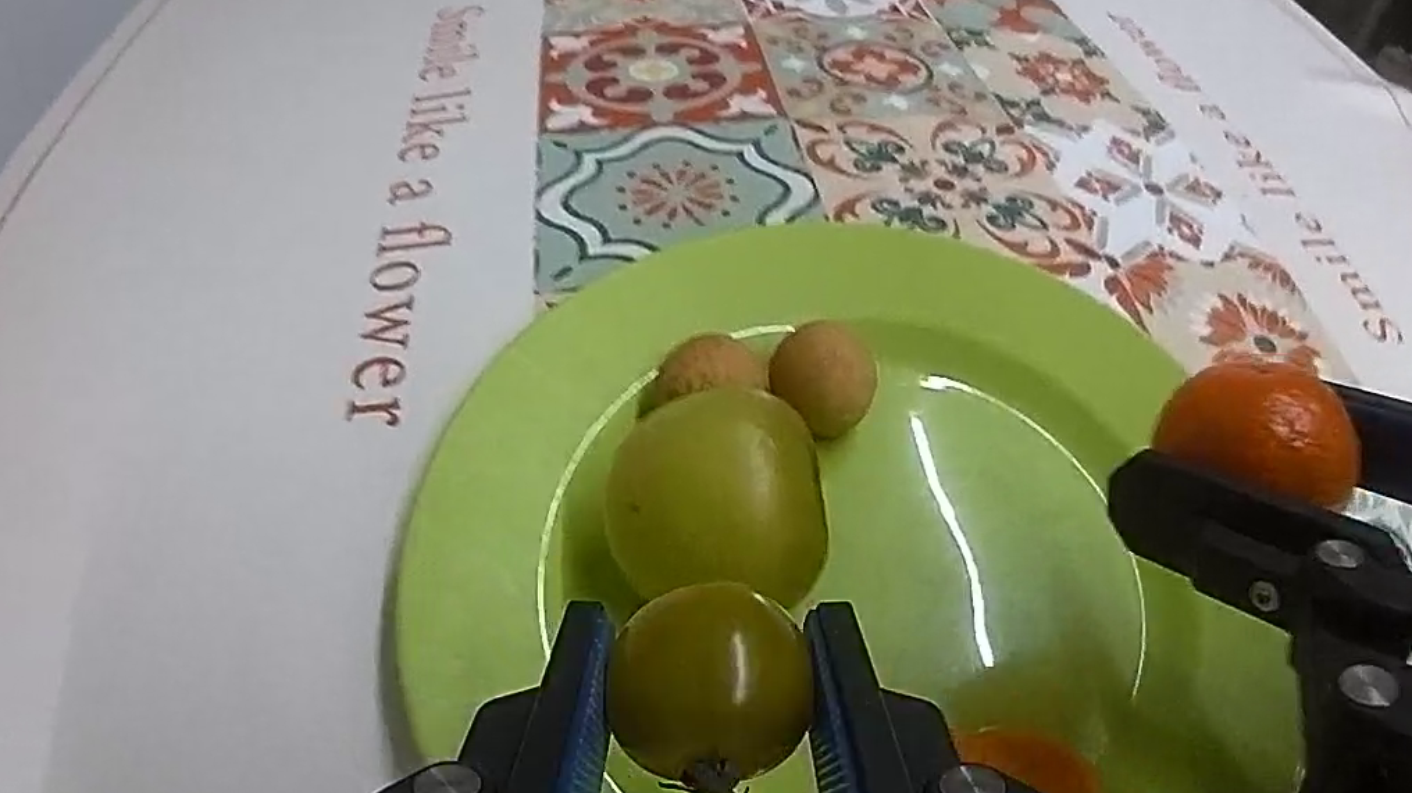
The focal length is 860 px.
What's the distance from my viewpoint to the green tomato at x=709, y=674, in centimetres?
About 10.0 centimetres.
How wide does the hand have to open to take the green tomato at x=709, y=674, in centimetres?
About 2.7 centimetres.
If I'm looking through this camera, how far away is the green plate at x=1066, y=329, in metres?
I'd estimate 0.232 metres.
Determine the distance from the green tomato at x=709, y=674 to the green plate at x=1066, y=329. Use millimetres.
177 millimetres
